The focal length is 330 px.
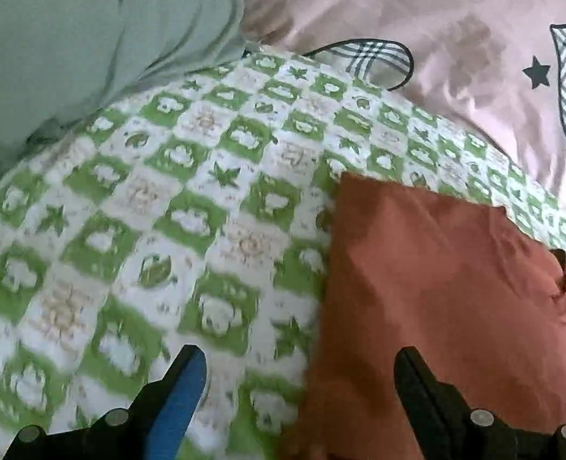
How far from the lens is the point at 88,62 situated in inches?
8.19

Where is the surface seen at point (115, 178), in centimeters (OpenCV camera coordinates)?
(-11.9, -3.8, 21.3)

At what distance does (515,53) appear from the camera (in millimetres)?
296

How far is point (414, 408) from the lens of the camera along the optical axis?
3.29 inches

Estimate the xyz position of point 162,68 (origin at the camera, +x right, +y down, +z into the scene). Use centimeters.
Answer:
(-12.2, -16.4, 29.1)

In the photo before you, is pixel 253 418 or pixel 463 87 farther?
pixel 463 87

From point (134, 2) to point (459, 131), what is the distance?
40.3 centimetres

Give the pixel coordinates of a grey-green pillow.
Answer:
(26, 19)

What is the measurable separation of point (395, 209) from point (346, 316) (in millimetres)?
98

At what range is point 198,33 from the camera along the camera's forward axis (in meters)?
0.31

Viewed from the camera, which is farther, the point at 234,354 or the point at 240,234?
the point at 240,234

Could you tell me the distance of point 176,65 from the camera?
0.30m

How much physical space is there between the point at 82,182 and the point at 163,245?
8.4 cm

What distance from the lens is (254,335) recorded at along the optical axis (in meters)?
0.17

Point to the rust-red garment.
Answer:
[462, 310]

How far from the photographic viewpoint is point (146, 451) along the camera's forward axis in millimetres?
60

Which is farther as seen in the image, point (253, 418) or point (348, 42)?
point (348, 42)

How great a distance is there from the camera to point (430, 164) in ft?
1.06

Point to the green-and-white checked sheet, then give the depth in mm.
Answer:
(117,236), 184 mm

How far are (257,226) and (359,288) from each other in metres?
0.08
